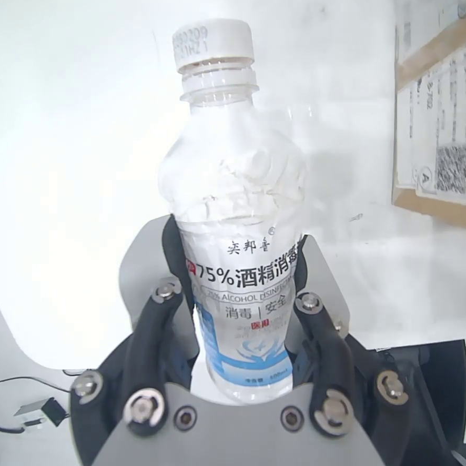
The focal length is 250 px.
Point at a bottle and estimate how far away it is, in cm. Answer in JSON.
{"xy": [231, 175], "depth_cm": 9.1}
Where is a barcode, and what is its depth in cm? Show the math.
Pixel: (451, 158)
Endpoints: (451, 191), (452, 145)
Apparent span = sqrt((452 - 451)**2 + (191 - 145)**2) = 46 px
Real span ~ 2.6 cm
Distance from the camera = focal length * real span / apparent span = 250 * 2.6 / 46 = 14.1 cm
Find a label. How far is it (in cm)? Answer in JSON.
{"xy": [242, 268], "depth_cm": 10.4}
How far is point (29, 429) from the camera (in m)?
1.229
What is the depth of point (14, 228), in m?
0.273
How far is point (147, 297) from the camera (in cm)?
10.0
